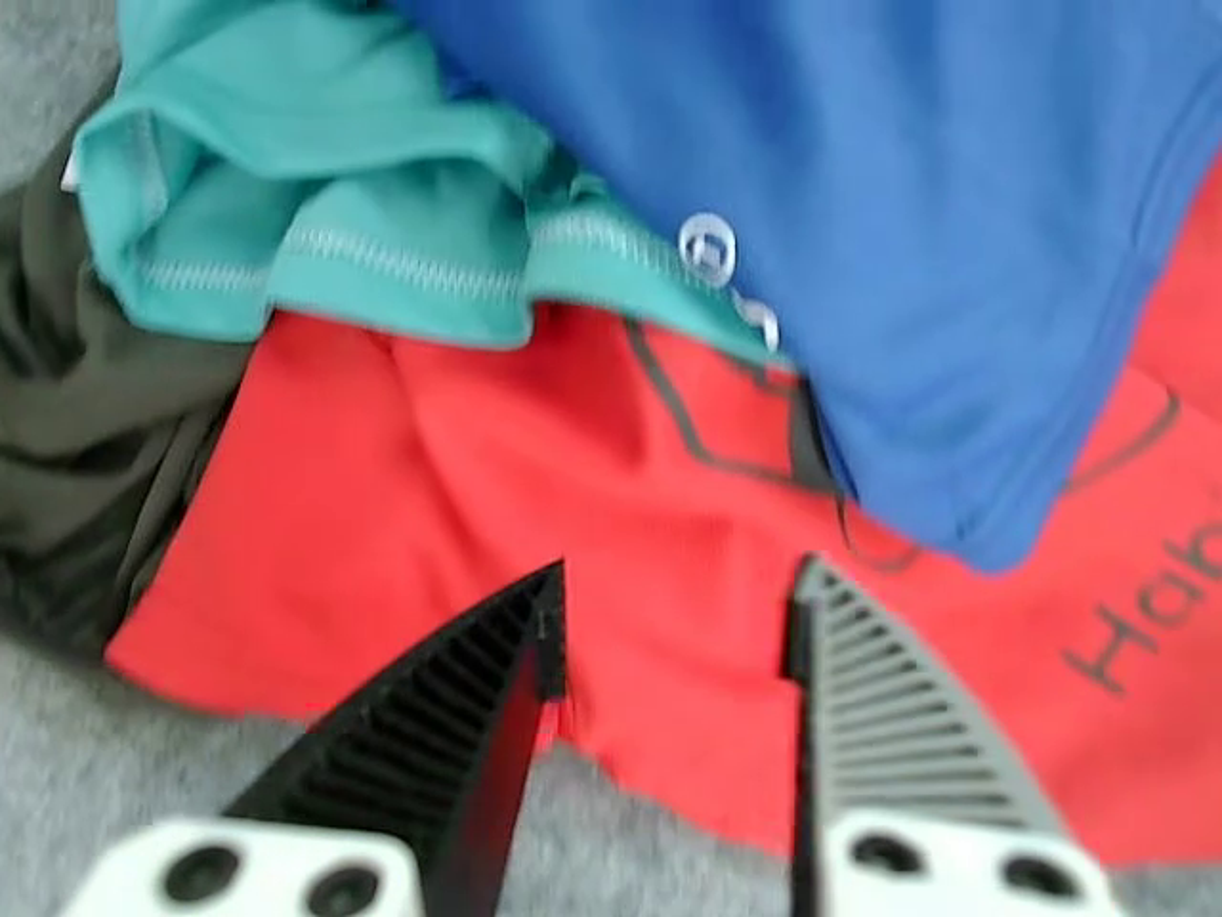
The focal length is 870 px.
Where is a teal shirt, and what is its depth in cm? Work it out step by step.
Pixel: (327, 191)
Edges: (421, 336), (435, 52)
Size in the image = sqrt((435 - 421)^2 + (336 - 52)^2) = 284 px
Actual size: about 7.0 cm
Distance from the camera = focal length * actual size / size in the image = 870 * 7.0 / 284 = 21.4 cm
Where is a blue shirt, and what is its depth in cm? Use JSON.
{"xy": [898, 213], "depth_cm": 19.1}
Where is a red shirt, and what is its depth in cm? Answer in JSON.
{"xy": [575, 480], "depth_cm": 21.4}
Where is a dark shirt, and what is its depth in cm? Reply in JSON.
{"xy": [77, 440], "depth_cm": 23.3}
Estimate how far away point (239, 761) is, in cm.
23.8
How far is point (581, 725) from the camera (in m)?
0.224
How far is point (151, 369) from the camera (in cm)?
22.9
